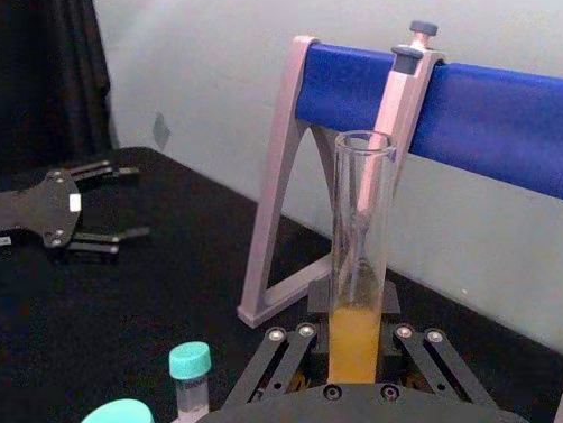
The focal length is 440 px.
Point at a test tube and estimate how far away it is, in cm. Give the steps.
Location: (191, 364)
Opposite edges: (175, 382), (208, 382)
Size in pixels = 208 - 175 = 33 px
Actual size ≈ 1.7 cm
Depth = focal length * actual size / size in pixels = 440 * 1.7 / 33 = 22.7 cm
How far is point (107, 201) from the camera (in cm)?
66.9
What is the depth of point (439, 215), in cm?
46.7
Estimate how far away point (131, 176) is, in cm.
41.4
